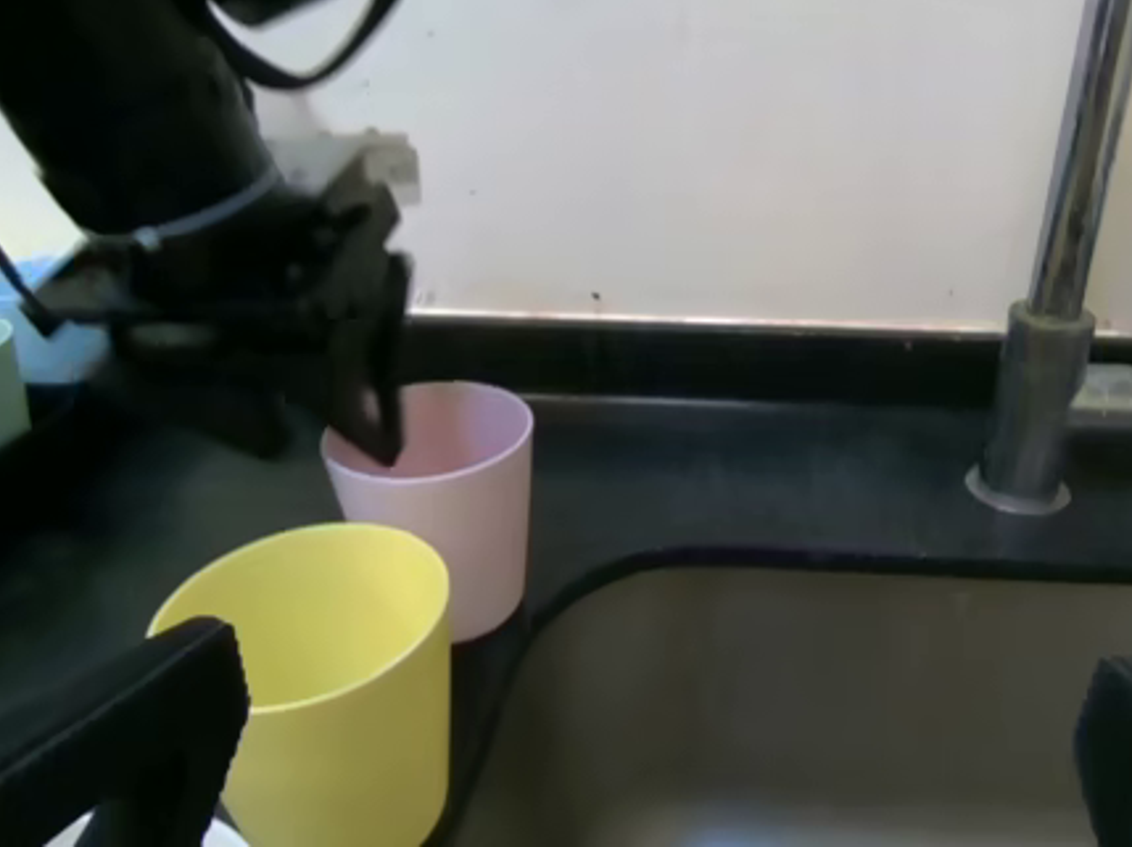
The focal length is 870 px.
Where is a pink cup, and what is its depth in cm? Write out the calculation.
Location: (449, 494)
Edges: (344, 511), (529, 511)
Span in pixels = 529 - 344 = 185 px
Actual span ≈ 6.5 cm
Distance = focal length × actual span / span in pixels = 870 × 6.5 / 185 = 30.6 cm
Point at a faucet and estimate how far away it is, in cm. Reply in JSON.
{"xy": [1062, 397], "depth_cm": 39.2}
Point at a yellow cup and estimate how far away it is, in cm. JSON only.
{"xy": [328, 595], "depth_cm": 26.2}
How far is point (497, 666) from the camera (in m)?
0.32
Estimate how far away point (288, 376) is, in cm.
26.4
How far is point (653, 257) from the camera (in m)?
0.49
